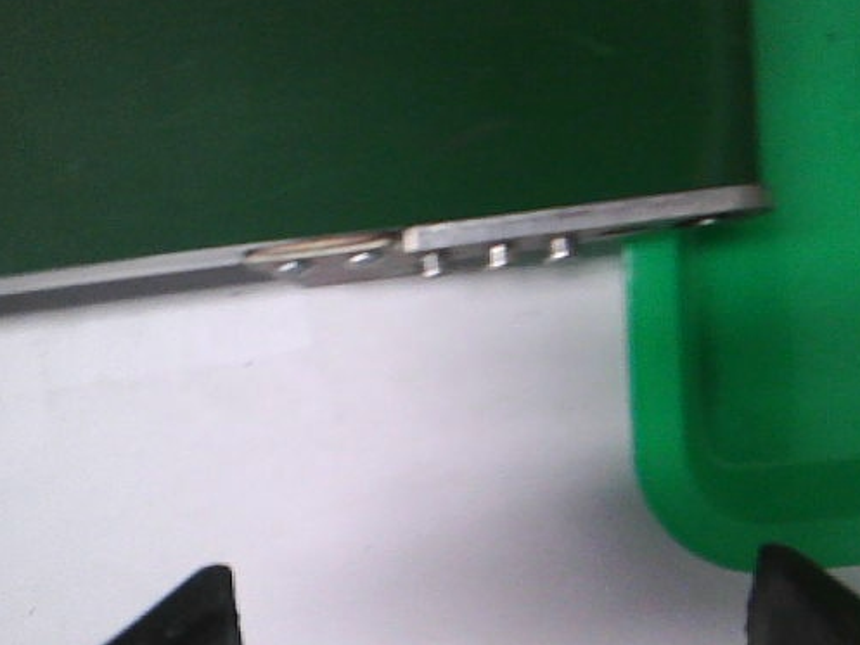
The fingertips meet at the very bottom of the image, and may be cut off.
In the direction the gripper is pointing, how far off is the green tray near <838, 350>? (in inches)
That'd be 5.8 inches.
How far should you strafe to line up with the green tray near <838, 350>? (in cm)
That's 10.0 centimetres right.
